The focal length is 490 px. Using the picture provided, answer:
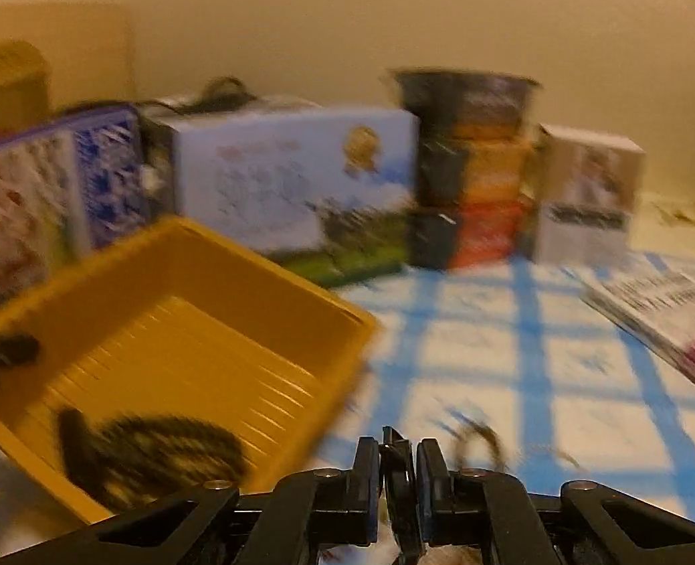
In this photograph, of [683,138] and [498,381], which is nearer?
[498,381]

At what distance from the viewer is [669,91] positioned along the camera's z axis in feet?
3.397

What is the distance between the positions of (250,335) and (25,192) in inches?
10.16

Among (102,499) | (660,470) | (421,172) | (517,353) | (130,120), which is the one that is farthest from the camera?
(421,172)

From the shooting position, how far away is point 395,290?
1.959ft

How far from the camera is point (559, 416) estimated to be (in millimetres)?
369

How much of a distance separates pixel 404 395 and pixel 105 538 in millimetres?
354

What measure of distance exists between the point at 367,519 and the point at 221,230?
441mm

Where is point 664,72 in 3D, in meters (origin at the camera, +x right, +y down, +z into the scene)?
(0.798, -0.571, 1.022)

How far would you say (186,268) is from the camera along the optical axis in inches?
17.67

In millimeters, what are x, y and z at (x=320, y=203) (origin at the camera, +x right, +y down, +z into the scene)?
(-30, -88, 547)

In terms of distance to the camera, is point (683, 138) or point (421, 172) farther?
point (683, 138)

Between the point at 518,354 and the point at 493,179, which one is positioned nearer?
the point at 518,354

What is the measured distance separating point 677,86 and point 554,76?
337 mm

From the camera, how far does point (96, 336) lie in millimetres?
370

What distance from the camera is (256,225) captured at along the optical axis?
51.4 centimetres

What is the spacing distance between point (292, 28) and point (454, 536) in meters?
1.416

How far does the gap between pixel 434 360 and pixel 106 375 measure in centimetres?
28.9

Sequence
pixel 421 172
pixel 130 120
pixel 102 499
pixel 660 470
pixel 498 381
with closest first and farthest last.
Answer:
pixel 102 499 → pixel 660 470 → pixel 498 381 → pixel 130 120 → pixel 421 172

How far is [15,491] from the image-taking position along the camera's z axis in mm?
288

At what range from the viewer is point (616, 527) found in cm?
6.4

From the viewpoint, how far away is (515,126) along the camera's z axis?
0.624 meters

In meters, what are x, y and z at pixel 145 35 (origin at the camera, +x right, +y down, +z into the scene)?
(-0.661, -0.802, 1.376)
